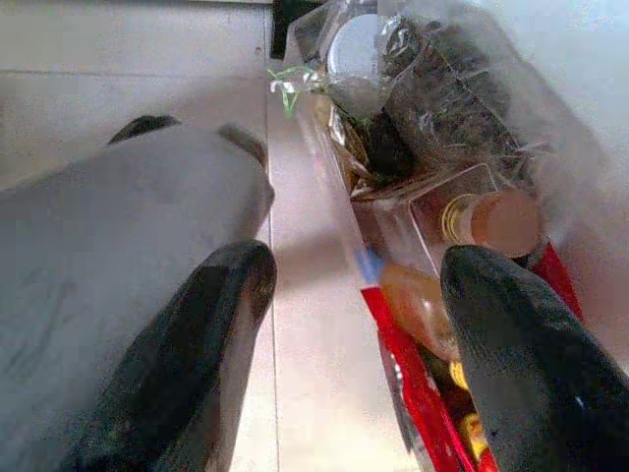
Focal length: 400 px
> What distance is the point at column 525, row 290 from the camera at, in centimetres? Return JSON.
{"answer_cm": 7.3}
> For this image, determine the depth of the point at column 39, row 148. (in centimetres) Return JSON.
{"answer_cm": 51.1}
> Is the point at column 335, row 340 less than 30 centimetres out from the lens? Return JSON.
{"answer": false}
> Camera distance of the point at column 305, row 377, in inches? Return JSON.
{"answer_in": 22.1}
